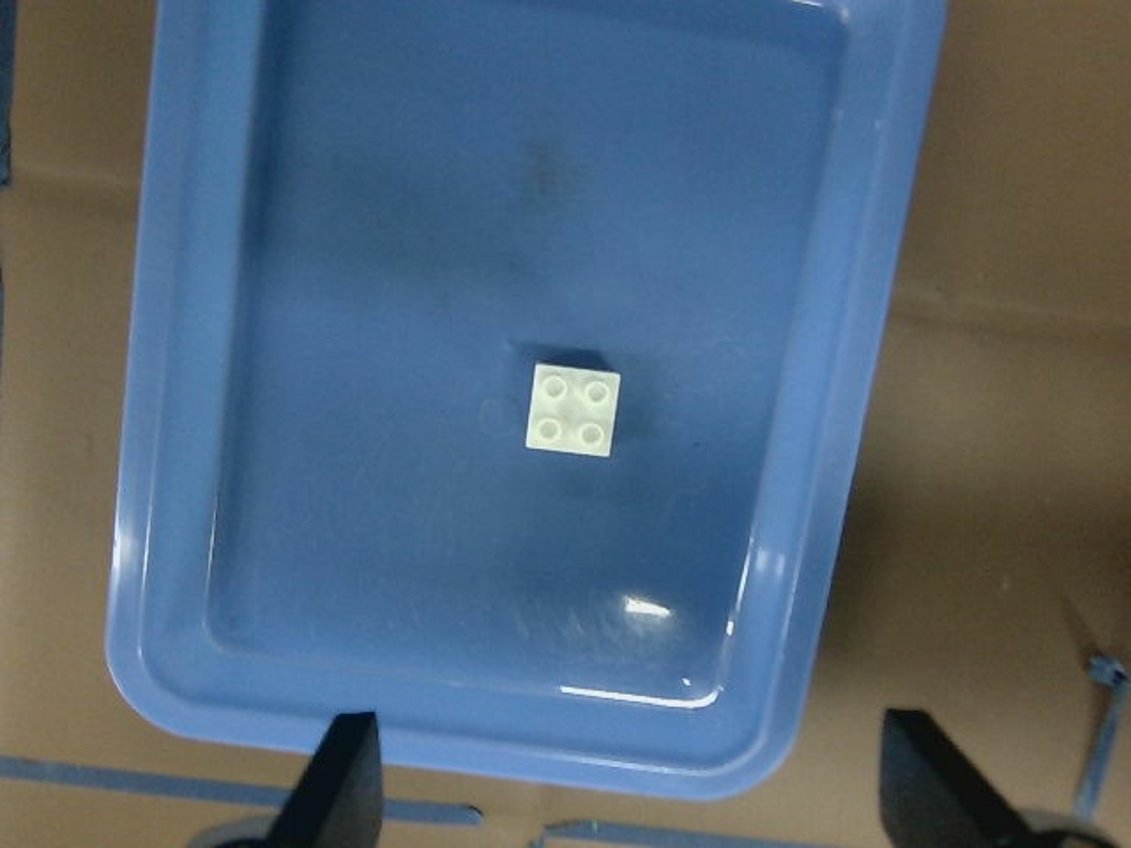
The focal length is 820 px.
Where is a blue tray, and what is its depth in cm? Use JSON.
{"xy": [410, 202], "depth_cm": 34.2}
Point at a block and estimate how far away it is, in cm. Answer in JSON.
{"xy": [571, 419], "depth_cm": 35.2}
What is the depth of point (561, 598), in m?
0.372
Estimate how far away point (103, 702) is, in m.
0.376
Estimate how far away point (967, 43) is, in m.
0.347
